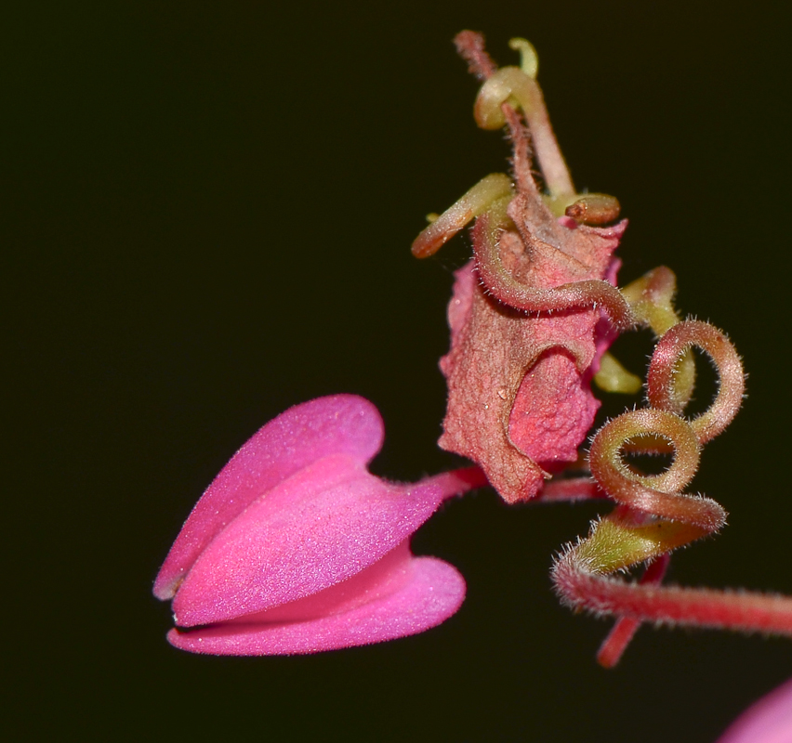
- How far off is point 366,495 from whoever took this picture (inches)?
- 2.3 inches
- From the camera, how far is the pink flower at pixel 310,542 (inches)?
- 2.2 inches
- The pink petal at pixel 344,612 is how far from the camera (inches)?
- 2.2 inches
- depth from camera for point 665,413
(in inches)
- 2.1 inches
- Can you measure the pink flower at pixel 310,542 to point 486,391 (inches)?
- 0.3 inches
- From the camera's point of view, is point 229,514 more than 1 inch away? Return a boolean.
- true
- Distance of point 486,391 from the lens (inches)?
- 2.2 inches
